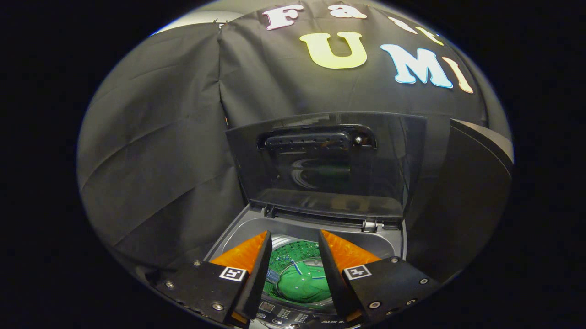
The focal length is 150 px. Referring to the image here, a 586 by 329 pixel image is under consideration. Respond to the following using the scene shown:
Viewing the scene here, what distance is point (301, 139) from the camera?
23.6cm

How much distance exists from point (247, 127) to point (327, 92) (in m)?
0.507

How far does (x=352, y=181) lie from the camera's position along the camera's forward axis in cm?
24.6

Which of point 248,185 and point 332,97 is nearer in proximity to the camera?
point 248,185

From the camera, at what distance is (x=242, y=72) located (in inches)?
22.29

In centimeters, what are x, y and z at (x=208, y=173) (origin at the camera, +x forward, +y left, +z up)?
(63.3, 42.7, -1.6)

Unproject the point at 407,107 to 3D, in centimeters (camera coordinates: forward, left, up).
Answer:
(50.4, -52.2, 34.2)

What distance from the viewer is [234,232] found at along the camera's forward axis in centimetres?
27.9

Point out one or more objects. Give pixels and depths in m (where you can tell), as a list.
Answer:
- lid (325, 164): 0.248 m
- washing machine (238, 233): 0.278 m
- control panel (286, 315)

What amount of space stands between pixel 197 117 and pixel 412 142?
77.2cm

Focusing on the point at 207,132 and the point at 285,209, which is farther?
the point at 207,132

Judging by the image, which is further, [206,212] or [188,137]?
[206,212]

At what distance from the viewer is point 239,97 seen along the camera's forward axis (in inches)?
24.63

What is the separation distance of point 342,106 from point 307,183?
51.1 centimetres

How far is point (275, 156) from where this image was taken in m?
0.281

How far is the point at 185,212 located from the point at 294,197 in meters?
0.595

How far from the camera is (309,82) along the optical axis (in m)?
0.584

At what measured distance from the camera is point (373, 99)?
549 mm
